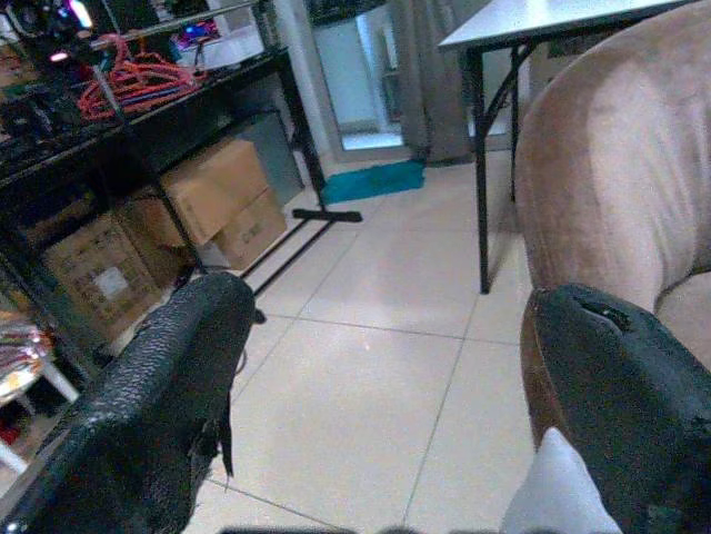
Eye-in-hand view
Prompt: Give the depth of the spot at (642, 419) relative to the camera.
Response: 2.6 in.

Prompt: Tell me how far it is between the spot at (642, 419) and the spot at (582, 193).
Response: 20.6 in.

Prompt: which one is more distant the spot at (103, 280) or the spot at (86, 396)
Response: The spot at (103, 280).

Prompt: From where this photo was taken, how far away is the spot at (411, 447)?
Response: 38.6 in.

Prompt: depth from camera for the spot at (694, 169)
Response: 25.1 in.

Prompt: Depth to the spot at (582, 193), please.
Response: 20.8 in.

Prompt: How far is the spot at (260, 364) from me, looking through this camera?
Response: 51.0 in.

